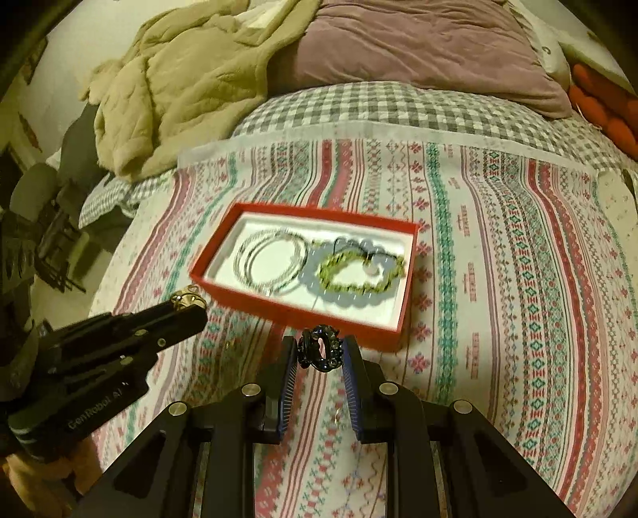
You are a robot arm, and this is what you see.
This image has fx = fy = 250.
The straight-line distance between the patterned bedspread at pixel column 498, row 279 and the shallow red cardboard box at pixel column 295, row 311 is 19.1cm.
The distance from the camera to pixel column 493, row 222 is 21.6cm.
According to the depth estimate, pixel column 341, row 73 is 41.0cm from the camera.
